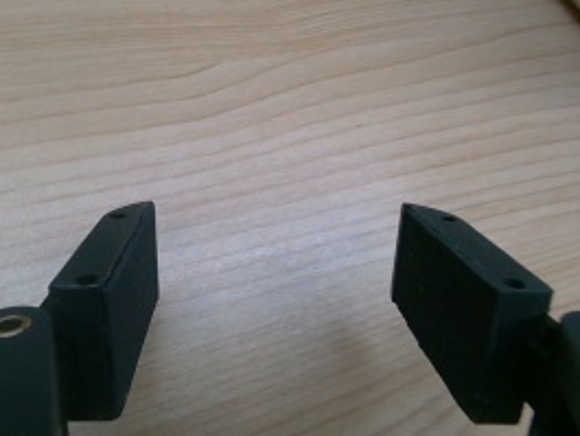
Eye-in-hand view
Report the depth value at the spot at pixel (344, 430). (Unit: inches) 4.2
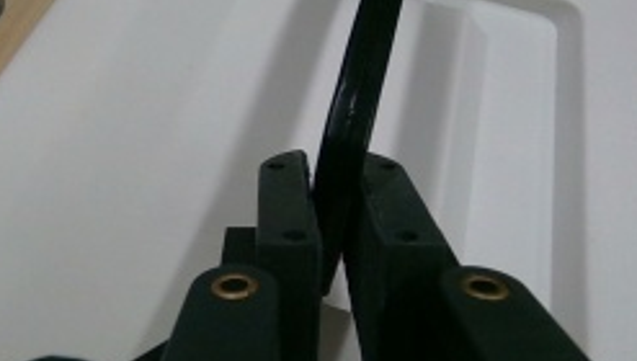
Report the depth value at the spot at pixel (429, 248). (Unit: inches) 3.1
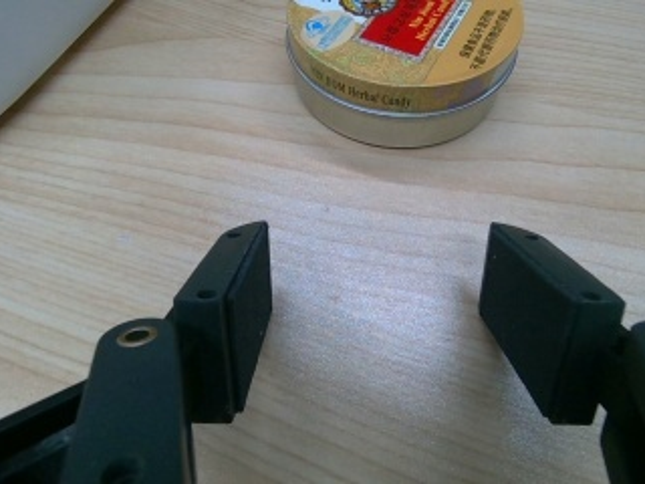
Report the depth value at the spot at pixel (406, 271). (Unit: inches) 4.4
